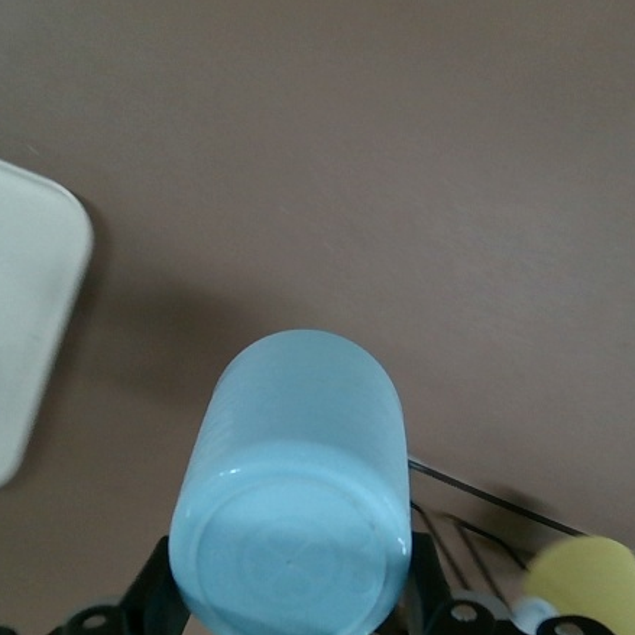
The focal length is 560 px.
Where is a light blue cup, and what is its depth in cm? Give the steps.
Position in the image: (291, 533)
Endpoints: (190, 462), (409, 531)
Size in the image = sqrt((409 - 190)^2 + (531 - 462)^2) = 230 px
True size: about 5.7 cm
Distance = focal length * true size / size in the image = 560 * 5.7 / 230 = 13.9 cm
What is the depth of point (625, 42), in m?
0.371
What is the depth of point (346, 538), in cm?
13.1
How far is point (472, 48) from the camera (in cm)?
36.5
